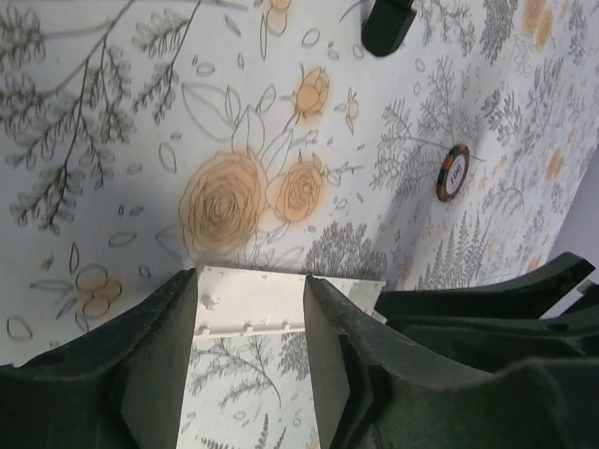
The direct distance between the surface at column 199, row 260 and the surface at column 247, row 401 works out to 0.089 metres.
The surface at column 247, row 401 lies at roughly 0.202 metres from the camera.
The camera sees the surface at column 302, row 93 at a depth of 0.163 metres.
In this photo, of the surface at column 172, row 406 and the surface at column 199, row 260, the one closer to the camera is the surface at column 172, row 406.
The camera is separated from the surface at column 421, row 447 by 0.058 metres.
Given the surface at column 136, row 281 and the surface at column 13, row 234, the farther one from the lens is the surface at column 136, row 281.
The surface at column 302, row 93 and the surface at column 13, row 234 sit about 0.108 metres from each other.
